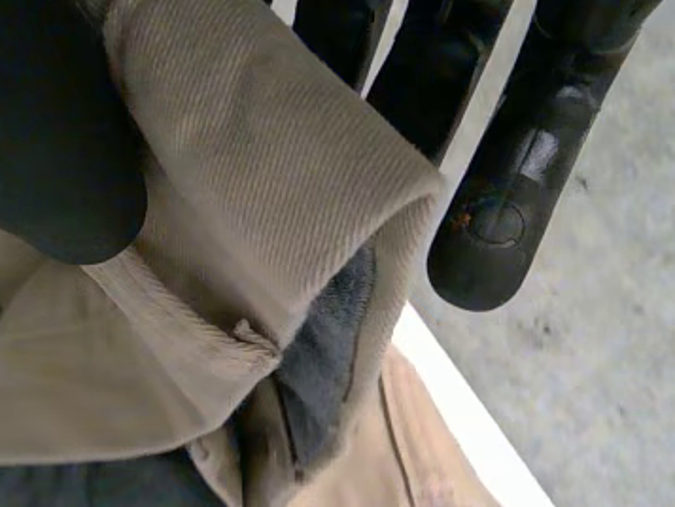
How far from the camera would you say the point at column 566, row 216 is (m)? Approx. 0.609m.
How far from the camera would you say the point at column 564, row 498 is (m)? Approx. 0.601m.
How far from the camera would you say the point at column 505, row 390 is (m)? Approx. 0.623m.
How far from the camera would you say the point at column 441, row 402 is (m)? Approx. 0.553m.
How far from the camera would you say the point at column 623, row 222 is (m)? Approx. 0.593m.
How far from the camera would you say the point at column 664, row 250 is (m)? Approx. 0.580m.
